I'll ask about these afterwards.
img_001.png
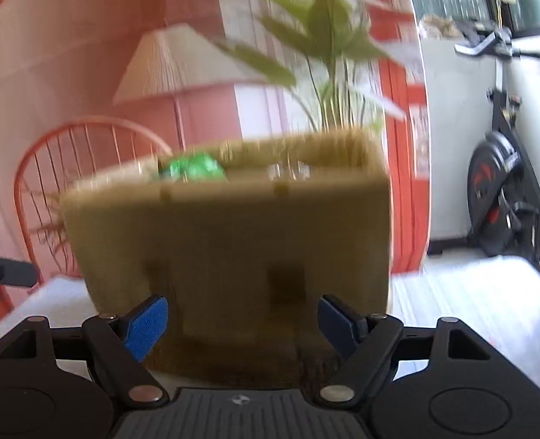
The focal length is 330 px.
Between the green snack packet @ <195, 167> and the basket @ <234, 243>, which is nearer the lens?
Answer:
basket
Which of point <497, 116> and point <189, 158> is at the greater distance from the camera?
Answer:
point <497, 116>
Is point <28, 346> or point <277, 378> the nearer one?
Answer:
point <28, 346>
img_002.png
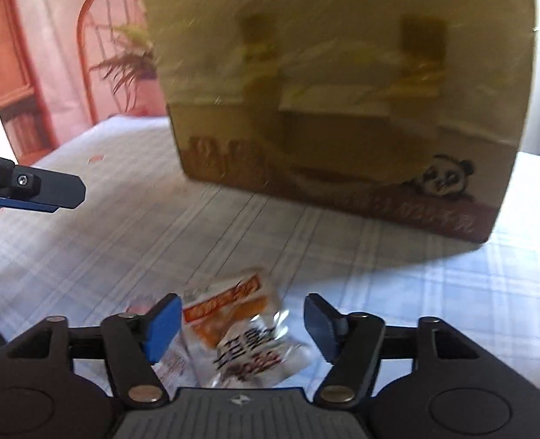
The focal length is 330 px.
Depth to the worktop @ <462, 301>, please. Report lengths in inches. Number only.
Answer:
7.0
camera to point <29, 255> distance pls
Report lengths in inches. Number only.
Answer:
9.9
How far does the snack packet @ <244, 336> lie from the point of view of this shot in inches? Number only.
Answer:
6.6
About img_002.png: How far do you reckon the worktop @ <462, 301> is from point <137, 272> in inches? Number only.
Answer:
9.0
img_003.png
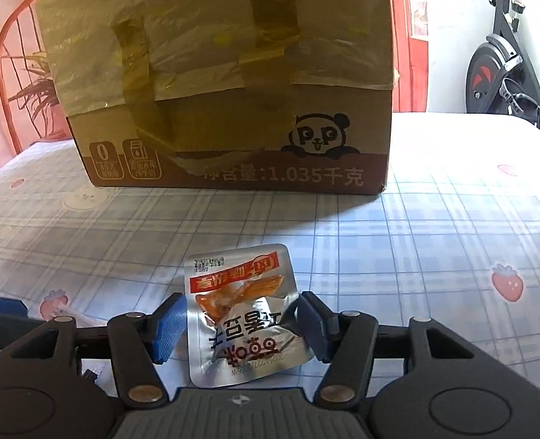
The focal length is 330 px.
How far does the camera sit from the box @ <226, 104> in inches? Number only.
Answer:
8.6
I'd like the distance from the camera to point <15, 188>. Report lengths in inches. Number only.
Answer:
13.9
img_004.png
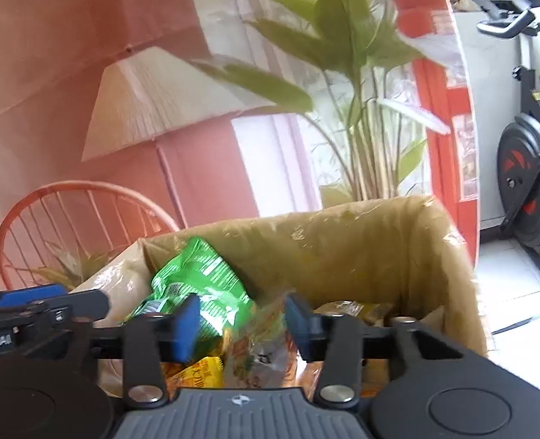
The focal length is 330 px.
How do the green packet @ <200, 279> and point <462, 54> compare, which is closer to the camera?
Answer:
green packet @ <200, 279>
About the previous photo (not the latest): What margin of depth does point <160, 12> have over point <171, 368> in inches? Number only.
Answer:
2.1
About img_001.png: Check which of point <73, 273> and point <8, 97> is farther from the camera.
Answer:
point <73, 273>
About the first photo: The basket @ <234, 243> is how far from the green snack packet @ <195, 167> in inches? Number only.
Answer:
6.5
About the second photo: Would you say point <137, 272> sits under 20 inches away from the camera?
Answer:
Yes
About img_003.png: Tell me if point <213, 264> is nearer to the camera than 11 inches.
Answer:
Yes
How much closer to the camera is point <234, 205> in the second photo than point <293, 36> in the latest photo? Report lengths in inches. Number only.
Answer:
3.9
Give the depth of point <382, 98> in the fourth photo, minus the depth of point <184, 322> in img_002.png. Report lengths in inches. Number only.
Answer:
9.1
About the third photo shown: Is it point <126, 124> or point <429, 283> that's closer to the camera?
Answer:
point <429, 283>
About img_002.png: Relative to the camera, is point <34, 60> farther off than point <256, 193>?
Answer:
Yes
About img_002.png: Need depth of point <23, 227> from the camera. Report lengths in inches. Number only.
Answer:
11.3
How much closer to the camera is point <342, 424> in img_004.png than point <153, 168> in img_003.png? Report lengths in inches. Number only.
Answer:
8.9
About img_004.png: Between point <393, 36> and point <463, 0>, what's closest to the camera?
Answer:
point <393, 36>
